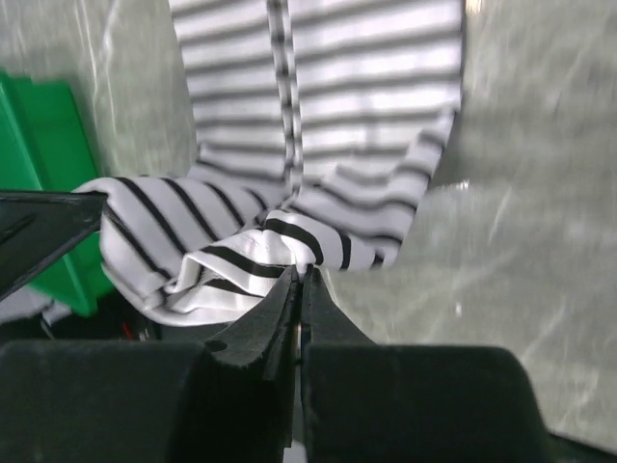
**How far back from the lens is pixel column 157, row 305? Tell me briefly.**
The depth is 19.2 cm.

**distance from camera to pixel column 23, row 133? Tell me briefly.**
About 33.0 cm.

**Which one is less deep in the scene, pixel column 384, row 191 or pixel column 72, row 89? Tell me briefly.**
Should be pixel column 384, row 191.

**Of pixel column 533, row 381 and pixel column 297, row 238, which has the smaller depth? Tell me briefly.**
The closer one is pixel column 297, row 238.

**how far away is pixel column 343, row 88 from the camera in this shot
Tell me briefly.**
Maybe 21.9 cm.

